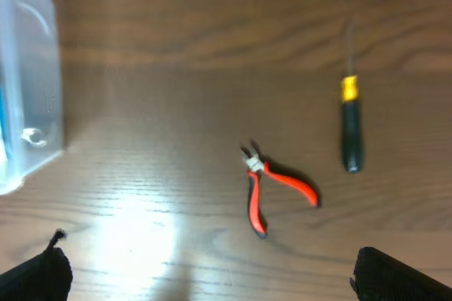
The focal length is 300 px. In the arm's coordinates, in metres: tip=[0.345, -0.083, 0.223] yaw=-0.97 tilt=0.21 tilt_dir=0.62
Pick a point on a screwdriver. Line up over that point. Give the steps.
Screwdriver: pixel (353, 155)
Going straight down, the gripper lands at: (211, 149)
Offset right in the picture ≈ 0.147 m
Offset up in the picture ≈ -0.001 m
Picture right, in the arm's axes = (cos(yaw), sin(yaw)) = (cos(-0.97), sin(-0.97)) = (0.565, -0.825)
Picture up, in the arm's axes = (-sin(yaw), cos(yaw)) = (0.825, 0.565)
Move = offset right · picture right + offset up · picture up = 0.147 · (0.565, -0.825) + (-0.001) · (0.825, 0.565) = (0.082, -0.122) m
Target = tip + move = (0.345, -0.083) + (0.082, -0.122) = (0.427, -0.205) m
Distance to move = √(0.082² + (-0.122)²) = 0.147 m
Lined up before the move (within 0.02 m)? 0.147 ≥ 0.02, so no
